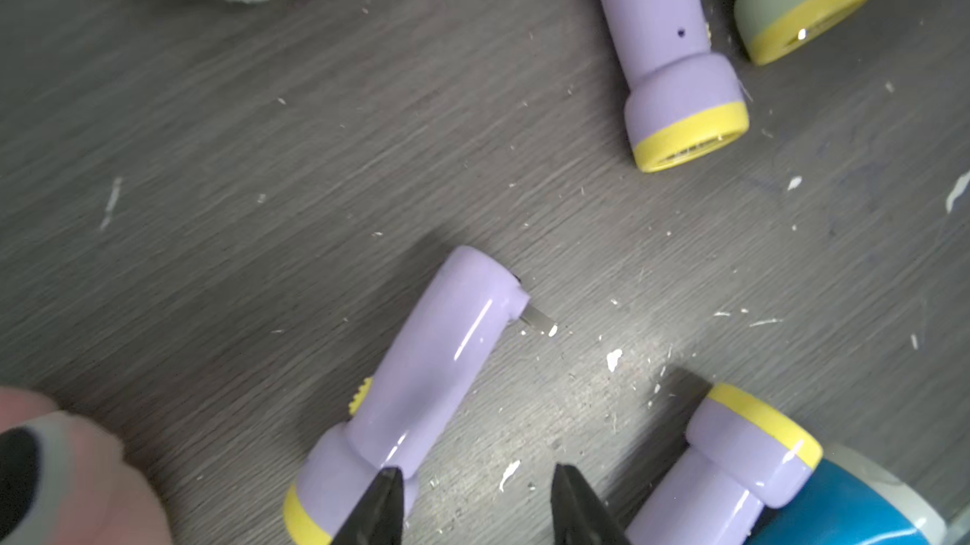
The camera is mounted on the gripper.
I need to center on the purple flashlight at (419, 374). Shift left or right?

I'd say left.

I need to center on the blue flashlight at (824, 538). Shift left or right?

I'd say right.

As seen by the hand camera, should the hand move up or down to line up on the blue flashlight at (824, 538)?

Direction: down.

Range to the blue flashlight at (824, 538)?

Roughly 16.3 centimeters from the viewpoint.

How much reach is still needed along the approach axis to get level with the purple flashlight at (419, 374)?

Something like 4.4 centimeters.

